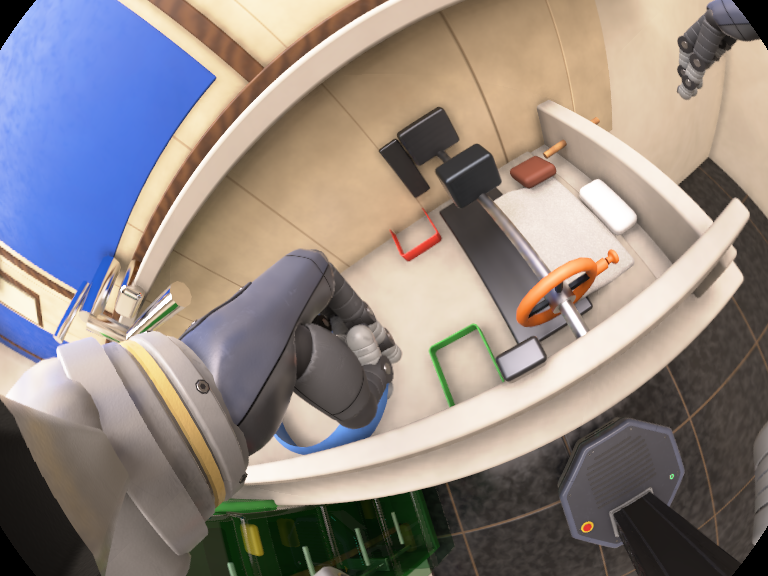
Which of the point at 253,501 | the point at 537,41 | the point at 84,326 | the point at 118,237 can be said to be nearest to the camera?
the point at 537,41

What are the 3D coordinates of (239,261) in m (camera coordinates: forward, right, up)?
(0.610, -0.359, 0.066)

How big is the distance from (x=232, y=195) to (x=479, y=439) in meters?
0.654

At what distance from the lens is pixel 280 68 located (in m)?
0.312

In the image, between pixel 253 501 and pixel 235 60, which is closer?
pixel 235 60

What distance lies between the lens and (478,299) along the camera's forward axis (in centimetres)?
49.5

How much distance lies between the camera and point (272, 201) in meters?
0.518

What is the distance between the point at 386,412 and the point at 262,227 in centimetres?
47.5

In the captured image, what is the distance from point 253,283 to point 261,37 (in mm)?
445

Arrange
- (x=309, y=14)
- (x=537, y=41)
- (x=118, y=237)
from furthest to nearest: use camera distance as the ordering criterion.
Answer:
(x=118, y=237) → (x=537, y=41) → (x=309, y=14)

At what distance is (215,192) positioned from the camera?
45.6cm

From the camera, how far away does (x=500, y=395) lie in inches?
9.06

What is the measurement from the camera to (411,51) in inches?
13.59

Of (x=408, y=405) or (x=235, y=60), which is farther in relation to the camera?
(x=408, y=405)

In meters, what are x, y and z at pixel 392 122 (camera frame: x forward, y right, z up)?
(0.453, 0.016, 0.315)

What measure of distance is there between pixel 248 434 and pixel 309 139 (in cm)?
50.1

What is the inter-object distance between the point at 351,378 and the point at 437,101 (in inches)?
20.78

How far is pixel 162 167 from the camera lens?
14.47 inches

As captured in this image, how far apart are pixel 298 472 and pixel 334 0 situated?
712mm

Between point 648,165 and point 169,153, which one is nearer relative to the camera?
point 648,165

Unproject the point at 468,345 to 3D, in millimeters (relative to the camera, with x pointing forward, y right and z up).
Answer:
(469, 153, -104)

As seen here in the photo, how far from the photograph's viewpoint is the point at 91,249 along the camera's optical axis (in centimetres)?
39.9

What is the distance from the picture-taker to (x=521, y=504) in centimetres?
84.3
